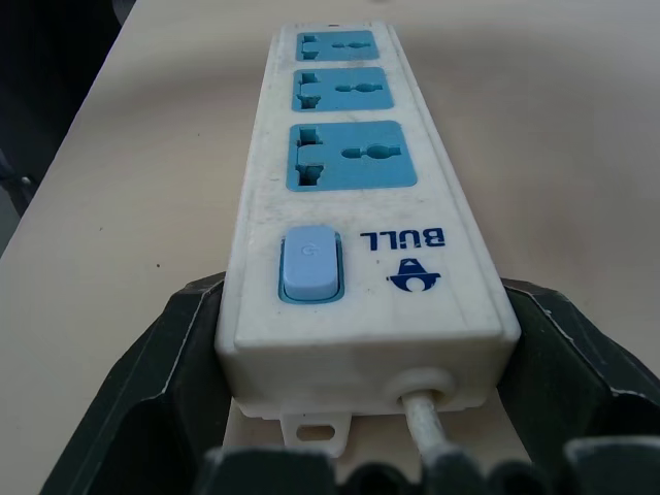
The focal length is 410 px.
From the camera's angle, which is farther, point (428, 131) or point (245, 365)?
point (428, 131)

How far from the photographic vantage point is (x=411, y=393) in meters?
0.075

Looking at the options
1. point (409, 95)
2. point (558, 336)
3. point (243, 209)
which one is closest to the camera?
point (558, 336)

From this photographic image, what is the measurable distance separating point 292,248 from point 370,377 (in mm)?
28

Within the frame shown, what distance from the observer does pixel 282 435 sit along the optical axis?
0.323 feet

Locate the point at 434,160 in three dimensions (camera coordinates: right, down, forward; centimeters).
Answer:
(2.8, -2.2, 10.5)

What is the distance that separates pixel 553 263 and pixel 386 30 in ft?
0.407

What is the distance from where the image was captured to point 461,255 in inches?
3.20

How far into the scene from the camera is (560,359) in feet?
0.211

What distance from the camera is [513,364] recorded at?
7.6cm

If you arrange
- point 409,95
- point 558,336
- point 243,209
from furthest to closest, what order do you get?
point 409,95, point 243,209, point 558,336

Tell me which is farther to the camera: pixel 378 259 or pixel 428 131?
pixel 428 131

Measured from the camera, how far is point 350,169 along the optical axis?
103 millimetres

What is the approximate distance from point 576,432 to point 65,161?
20.2 cm

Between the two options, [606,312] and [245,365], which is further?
[606,312]

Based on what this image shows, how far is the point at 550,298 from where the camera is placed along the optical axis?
0.232 feet

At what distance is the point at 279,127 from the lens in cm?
12.0

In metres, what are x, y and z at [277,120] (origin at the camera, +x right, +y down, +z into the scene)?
(-0.014, -0.039, 0.124)

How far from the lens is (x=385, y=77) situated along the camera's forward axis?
14.2 centimetres

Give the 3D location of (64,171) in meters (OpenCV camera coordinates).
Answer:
(-0.110, -0.032, 0.171)

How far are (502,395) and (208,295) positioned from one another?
59 mm

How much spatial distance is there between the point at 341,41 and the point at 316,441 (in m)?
0.149

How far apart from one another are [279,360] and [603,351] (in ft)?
0.170
